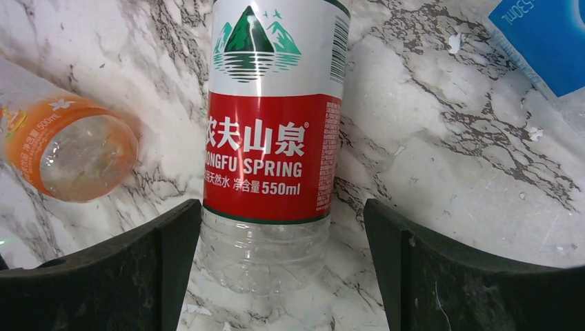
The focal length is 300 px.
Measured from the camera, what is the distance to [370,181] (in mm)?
164

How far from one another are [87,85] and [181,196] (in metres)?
0.124

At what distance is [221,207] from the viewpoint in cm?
12.5

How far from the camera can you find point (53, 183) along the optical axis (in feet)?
0.571

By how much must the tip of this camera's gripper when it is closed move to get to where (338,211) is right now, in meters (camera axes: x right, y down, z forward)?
(0.032, 0.007, 0.023)

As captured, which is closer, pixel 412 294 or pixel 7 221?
pixel 412 294

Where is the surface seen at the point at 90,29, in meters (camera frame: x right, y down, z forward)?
(-0.159, -0.107, 0.230)

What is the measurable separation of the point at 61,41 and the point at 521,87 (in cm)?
32.2

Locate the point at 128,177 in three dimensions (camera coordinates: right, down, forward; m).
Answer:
(-0.129, 0.008, 0.230)

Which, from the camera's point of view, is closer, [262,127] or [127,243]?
[127,243]

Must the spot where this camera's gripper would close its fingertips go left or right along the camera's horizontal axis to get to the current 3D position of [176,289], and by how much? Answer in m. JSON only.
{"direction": "left", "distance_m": 0.040}

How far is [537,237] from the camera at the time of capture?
138 millimetres

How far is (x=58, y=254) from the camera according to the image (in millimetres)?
272

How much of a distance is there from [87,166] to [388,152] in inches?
7.25

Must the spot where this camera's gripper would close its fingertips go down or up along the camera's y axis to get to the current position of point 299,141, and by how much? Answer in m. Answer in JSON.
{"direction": "up", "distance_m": 0.029}

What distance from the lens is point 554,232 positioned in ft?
0.446

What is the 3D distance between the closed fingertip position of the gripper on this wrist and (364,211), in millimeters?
42

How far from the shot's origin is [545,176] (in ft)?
0.443

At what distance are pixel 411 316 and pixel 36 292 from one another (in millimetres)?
94

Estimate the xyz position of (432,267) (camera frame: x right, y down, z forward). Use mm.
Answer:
(36, 26, 77)

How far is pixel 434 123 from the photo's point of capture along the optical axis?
150 millimetres

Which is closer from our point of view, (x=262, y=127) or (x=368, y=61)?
(x=262, y=127)

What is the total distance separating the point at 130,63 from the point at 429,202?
0.223 meters

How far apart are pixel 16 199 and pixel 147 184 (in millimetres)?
173

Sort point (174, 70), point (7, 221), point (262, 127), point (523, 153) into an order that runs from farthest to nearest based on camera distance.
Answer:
point (7, 221)
point (174, 70)
point (523, 153)
point (262, 127)

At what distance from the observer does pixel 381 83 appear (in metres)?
0.157

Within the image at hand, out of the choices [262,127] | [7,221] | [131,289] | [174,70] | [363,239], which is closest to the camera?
[131,289]
